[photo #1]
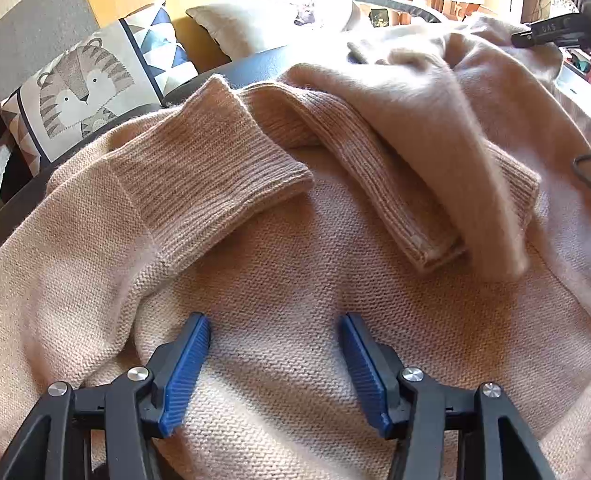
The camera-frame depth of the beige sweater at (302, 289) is 112mm.
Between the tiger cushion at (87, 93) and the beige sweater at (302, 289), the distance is 694mm.
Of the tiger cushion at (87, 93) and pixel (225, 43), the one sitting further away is pixel (225, 43).
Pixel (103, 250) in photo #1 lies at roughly 111mm from the camera.
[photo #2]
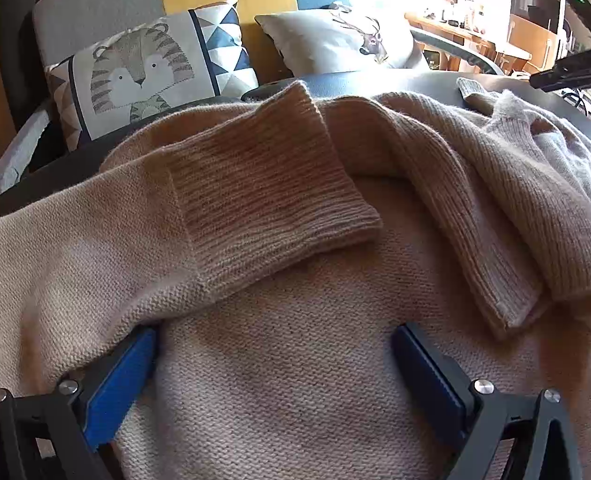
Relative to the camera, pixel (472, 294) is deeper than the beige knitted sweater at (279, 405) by 25mm.
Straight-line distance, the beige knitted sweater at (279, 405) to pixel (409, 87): 375mm.
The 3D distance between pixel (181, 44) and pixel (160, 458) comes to 717mm.
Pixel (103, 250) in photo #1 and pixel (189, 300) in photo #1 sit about 48mm from each other.
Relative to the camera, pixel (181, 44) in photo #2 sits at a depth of 510mm.
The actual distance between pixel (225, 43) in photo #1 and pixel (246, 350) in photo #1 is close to 750mm.
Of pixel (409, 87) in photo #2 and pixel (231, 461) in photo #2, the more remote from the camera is pixel (409, 87) in photo #2.
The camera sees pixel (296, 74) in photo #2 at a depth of 646mm.
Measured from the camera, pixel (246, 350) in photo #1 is 99mm away.
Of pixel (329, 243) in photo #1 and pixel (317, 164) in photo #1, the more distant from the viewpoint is pixel (317, 164) in photo #1.
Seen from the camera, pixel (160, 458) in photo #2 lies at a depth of 65mm.
